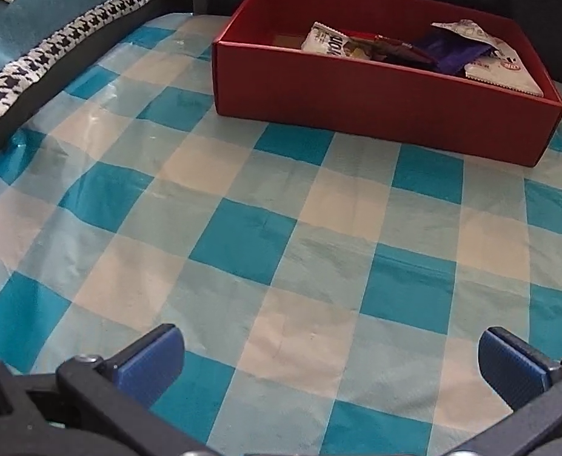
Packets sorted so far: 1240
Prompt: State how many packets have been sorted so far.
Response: 1240 packets

Prompt: Between the red box @ column 387, row 107 and the blue-and-white checked cloth @ column 266, row 228, what's the distance?
Response: ~13.8 centimeters

Prompt: Say the depth of the point at column 125, row 342.
Response: ~24.3 centimeters

Prompt: How far from the camera would you say the red box @ column 387, row 107 is?
Response: ~33.9 centimeters

Prompt: what is distance of the blue-and-white checked cloth @ column 266, row 228 to the camera
Response: ~30.0 centimeters

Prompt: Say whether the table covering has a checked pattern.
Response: Yes, it is checked.

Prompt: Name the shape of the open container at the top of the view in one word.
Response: Rectangular

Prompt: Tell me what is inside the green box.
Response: The box is red; it holds some packets.

